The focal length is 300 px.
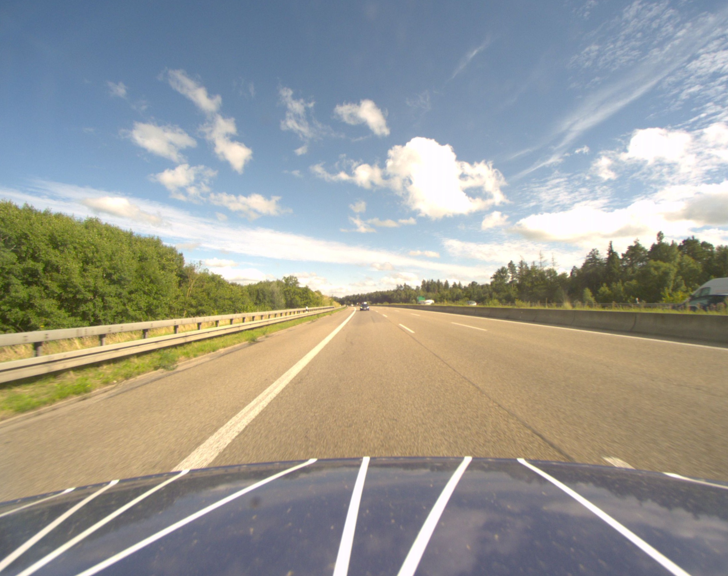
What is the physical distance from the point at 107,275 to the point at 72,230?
13.1 feet

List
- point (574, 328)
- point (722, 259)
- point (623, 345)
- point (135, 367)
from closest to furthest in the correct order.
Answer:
point (135, 367), point (623, 345), point (574, 328), point (722, 259)

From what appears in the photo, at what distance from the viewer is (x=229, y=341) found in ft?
39.7

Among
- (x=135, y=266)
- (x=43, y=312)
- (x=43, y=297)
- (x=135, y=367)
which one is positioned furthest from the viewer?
(x=135, y=266)

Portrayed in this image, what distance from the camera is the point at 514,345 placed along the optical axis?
33.4 ft

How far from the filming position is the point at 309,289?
2529 inches

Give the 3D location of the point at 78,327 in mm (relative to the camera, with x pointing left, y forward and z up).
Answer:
(20042, 21222, -2791)

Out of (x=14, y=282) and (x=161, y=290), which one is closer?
(x=14, y=282)

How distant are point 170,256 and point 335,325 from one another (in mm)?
26484

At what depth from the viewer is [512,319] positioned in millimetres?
21448

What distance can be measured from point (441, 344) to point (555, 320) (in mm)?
10171

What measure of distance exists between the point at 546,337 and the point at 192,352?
13005 mm

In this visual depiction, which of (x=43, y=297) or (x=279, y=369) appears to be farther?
(x=43, y=297)

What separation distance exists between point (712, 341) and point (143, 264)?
34627 mm

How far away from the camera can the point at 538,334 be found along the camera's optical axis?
41.9 feet

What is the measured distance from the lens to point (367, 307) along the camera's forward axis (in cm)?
6064

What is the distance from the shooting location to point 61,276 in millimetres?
21039

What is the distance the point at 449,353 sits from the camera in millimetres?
9138

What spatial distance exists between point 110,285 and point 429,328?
24471mm

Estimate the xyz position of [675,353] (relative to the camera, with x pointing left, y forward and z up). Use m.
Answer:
(-8.64, 8.12, -1.82)

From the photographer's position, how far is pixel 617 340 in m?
10.4

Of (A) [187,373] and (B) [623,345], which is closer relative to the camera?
(A) [187,373]

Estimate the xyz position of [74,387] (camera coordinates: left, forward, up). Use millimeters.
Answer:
(5588, 5777, -1934)
